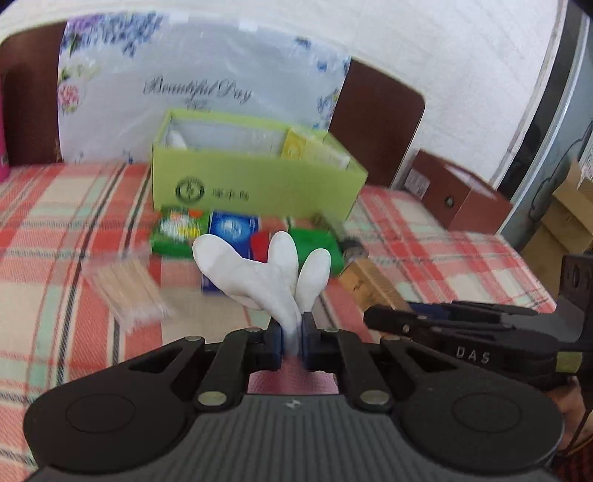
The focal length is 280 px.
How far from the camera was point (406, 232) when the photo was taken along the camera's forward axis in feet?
1.531

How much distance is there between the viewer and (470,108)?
545mm

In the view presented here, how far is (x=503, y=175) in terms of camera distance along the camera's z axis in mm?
742

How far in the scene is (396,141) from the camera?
0.536 metres

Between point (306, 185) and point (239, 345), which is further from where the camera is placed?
point (306, 185)

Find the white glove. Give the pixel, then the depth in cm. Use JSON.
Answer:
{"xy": [267, 274], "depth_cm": 15.0}

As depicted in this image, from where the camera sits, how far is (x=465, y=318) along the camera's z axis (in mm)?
198

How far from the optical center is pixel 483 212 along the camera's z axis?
53.6 cm

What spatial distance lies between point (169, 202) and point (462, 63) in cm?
69.1

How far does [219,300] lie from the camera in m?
0.254

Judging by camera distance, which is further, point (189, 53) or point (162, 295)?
point (189, 53)

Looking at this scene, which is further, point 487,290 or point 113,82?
point 487,290

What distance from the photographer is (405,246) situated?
0.433 meters

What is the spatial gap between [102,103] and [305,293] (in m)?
0.427

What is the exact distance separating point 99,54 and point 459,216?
73.1cm

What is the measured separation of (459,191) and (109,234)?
0.610m

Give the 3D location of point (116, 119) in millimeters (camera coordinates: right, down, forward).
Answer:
(-282, -210, 338)

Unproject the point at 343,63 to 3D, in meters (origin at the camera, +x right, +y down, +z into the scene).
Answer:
(0.089, -0.325, 0.391)
